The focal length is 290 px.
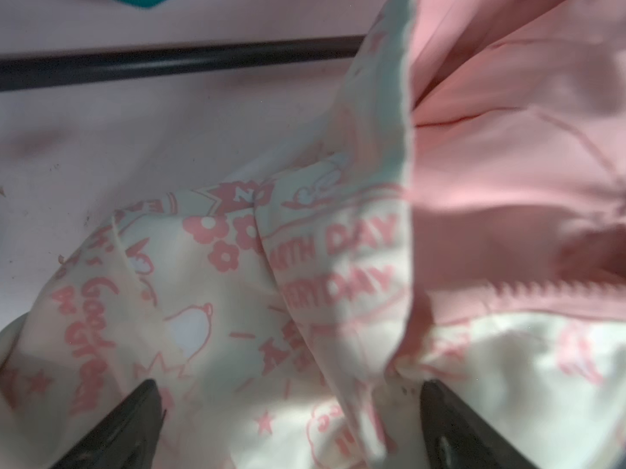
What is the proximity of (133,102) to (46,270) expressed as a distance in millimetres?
143

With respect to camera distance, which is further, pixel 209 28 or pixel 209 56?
pixel 209 28

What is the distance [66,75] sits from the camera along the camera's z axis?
7.48 inches

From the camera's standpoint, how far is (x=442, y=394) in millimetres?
84

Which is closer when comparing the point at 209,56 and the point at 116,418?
the point at 116,418

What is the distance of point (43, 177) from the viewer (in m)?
0.203

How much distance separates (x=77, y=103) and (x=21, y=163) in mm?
60

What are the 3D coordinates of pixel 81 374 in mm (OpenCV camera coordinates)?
(-88, 50, 103)

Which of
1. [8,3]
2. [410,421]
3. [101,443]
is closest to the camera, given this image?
[101,443]

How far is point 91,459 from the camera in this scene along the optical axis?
0.202ft

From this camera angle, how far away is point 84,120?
0.216m

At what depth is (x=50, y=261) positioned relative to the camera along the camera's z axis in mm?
203

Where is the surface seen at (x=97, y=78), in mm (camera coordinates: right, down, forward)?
(-161, -109, 201)

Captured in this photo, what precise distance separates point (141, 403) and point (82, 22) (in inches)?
11.26

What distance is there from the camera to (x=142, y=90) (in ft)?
0.772

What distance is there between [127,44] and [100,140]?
3.25 inches

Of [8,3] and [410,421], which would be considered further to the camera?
[8,3]

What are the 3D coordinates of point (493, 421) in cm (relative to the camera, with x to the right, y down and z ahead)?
(5.3, 5.2, 9.1)

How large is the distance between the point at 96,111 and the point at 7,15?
0.280ft

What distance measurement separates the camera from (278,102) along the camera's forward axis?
289 mm

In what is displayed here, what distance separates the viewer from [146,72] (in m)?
0.216

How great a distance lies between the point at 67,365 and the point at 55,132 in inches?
7.59

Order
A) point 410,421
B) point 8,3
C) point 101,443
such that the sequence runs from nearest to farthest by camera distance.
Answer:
point 101,443 < point 410,421 < point 8,3
